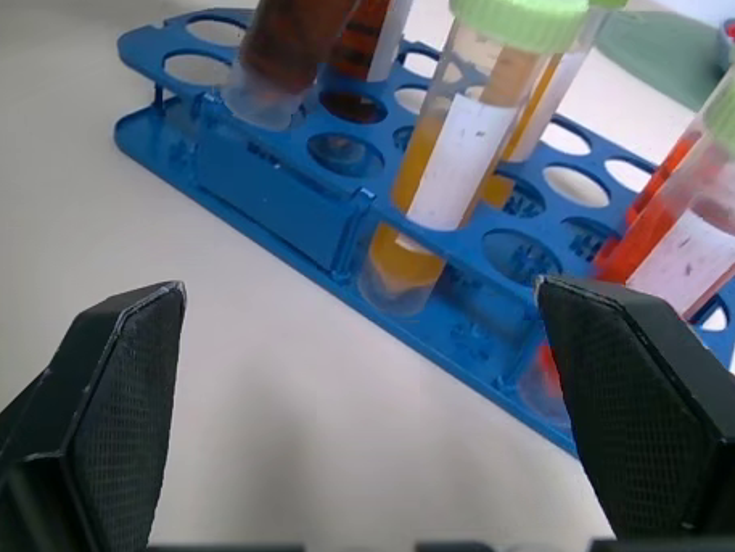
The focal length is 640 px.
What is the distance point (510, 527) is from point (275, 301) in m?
0.102

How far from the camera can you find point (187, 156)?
256 millimetres

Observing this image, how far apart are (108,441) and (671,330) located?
0.065 metres

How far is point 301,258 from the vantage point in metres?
0.236

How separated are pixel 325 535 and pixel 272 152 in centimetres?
12.6

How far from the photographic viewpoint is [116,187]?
0.776 ft

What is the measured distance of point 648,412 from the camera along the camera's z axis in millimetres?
74

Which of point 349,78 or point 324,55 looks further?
point 349,78

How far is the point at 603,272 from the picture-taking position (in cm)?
19.5

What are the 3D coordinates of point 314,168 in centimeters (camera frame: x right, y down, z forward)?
(-1.8, -3.6, 21.7)

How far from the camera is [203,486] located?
161 mm

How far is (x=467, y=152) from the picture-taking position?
19.1 centimetres

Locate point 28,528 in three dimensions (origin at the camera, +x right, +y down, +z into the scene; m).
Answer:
(-0.032, 0.024, 0.058)

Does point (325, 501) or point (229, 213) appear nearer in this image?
point (325, 501)

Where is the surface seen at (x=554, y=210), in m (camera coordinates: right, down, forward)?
(0.068, -0.024, 0.244)

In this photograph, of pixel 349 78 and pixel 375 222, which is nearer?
pixel 375 222

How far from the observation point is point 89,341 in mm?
72

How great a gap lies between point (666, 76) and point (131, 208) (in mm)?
451

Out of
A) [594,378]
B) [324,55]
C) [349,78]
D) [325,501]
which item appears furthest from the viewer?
[349,78]

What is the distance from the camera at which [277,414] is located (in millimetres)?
186

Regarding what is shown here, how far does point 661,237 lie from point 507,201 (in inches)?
3.03

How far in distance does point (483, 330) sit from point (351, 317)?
0.048 m

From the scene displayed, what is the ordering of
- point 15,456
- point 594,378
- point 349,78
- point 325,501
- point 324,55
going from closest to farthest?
1. point 15,456
2. point 594,378
3. point 325,501
4. point 324,55
5. point 349,78
